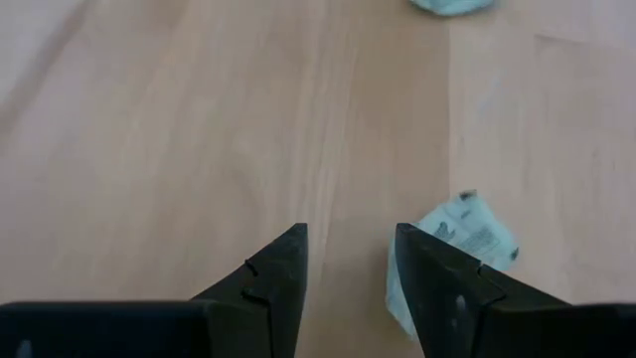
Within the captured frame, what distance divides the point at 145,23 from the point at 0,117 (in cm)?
7.7

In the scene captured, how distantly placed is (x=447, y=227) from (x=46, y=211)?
0.157 metres

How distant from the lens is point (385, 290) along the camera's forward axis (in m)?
0.120

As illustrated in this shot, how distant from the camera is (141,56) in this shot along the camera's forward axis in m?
0.157

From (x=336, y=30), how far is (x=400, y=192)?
9.5 centimetres

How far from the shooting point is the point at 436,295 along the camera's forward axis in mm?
76

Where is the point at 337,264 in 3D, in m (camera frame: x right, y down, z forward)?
(0.007, 0.031, 0.123)

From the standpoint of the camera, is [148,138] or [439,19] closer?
[148,138]

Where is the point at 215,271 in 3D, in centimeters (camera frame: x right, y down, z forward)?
(-3.9, 3.3, 11.9)

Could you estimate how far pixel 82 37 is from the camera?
6.27 inches

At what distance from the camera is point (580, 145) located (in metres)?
0.149

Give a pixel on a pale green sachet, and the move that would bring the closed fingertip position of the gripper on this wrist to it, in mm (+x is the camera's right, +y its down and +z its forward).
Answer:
(459, 237), offset (44, 3, 17)

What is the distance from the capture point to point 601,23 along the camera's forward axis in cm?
18.3

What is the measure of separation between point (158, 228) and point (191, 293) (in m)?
0.029

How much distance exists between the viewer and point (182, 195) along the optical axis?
130 millimetres

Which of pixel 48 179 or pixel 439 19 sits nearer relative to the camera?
pixel 48 179

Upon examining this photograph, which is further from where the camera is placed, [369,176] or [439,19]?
[439,19]

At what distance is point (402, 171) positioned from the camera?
0.139 metres
